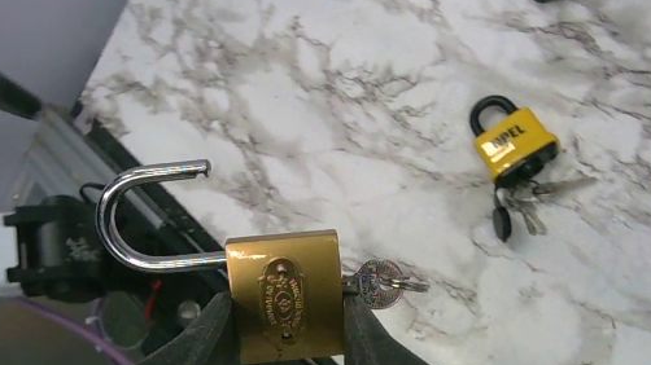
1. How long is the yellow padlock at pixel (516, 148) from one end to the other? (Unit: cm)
around 6.8 centimetres
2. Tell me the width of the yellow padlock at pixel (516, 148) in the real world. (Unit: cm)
around 4.3 centimetres
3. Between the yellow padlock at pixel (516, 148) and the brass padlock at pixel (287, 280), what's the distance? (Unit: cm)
around 25.6 centimetres
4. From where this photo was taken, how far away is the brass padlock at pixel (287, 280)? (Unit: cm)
around 13.9 centimetres
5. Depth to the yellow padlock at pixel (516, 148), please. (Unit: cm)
around 33.9 centimetres
